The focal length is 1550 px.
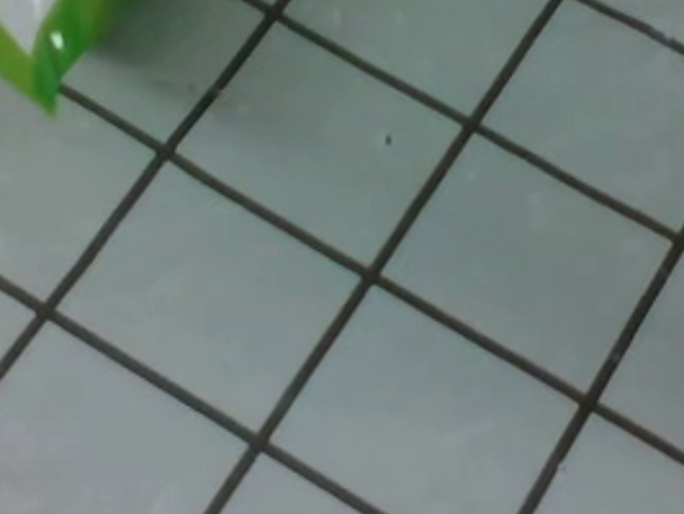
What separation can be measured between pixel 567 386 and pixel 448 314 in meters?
0.026

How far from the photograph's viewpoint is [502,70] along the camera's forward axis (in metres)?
0.319

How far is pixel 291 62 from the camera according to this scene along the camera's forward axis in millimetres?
317

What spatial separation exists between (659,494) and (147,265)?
10.4cm

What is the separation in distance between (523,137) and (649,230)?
0.102 ft

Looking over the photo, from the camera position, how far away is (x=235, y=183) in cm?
30.6

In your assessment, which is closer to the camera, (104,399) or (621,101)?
(104,399)

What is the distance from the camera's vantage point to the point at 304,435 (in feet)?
0.940

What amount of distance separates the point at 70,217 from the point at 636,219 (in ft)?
0.363

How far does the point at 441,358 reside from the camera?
294mm

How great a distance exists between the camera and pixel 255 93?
314 millimetres

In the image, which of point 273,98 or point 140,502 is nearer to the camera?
point 140,502

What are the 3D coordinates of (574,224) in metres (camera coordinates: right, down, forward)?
(0.046, -0.006, 0.306)

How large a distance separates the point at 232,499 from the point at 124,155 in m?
0.072

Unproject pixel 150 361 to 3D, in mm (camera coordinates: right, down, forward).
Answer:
(-36, 19, 291)

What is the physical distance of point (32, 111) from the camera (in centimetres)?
31.0

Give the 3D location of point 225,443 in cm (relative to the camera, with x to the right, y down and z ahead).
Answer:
(-2.1, 3.4, 28.5)

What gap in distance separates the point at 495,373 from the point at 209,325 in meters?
0.054

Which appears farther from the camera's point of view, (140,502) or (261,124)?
(261,124)

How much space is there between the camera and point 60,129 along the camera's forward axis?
309 millimetres

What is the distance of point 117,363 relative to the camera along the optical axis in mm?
290
